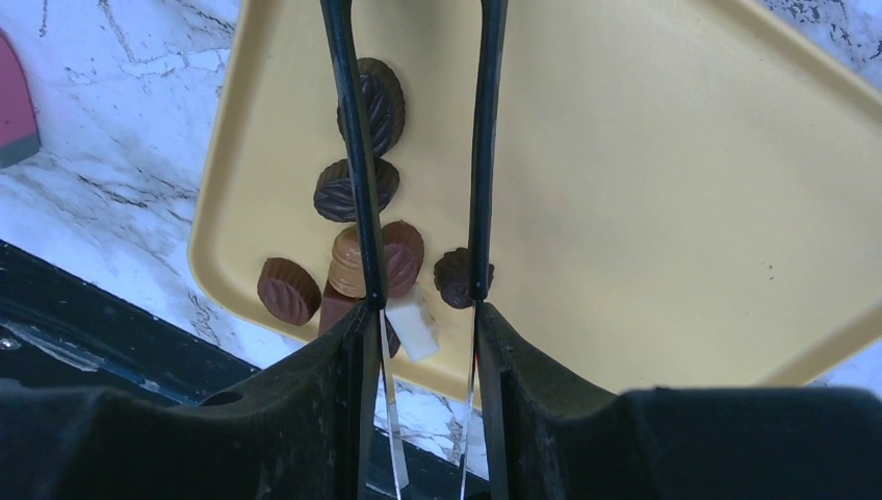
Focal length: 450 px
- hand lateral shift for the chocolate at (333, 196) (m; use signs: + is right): -0.039
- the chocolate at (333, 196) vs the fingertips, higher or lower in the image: higher
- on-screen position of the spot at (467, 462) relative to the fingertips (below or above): below
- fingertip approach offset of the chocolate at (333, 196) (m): 0.053
